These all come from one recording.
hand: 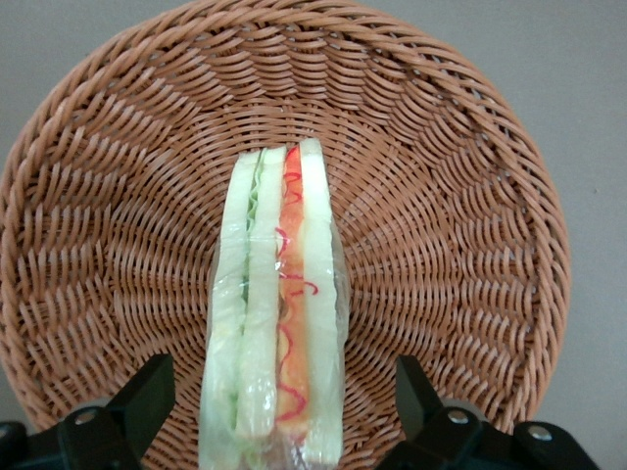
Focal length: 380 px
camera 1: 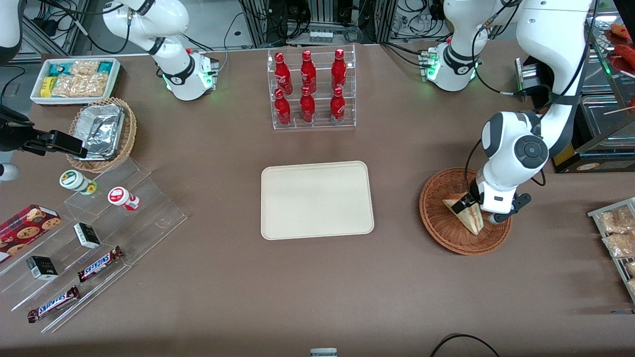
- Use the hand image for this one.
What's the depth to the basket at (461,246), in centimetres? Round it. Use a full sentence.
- Relative to the camera, the basket at (461,246) sits at a depth of 23 cm.
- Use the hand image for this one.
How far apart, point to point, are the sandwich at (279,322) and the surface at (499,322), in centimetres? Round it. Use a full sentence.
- The sandwich at (279,322) and the surface at (499,322) are 13 cm apart.
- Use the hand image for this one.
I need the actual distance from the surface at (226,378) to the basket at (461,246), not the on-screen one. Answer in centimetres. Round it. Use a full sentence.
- The estimated distance from the basket at (461,246) to the surface at (226,378) is 16 cm.
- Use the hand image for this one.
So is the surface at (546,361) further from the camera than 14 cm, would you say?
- yes
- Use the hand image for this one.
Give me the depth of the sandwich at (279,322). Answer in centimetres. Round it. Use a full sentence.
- Seen from the camera, the sandwich at (279,322) lies at a depth of 14 cm.
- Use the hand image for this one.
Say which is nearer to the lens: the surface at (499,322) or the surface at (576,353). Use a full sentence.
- Between the surface at (499,322) and the surface at (576,353), the lens is nearest to the surface at (499,322).
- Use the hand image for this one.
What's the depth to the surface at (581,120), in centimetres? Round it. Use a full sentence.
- The range from the camera to the surface at (581,120) is 23 cm.
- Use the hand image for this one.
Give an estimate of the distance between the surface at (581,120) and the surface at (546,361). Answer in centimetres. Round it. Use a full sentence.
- The surface at (581,120) and the surface at (546,361) sit about 15 cm from each other.
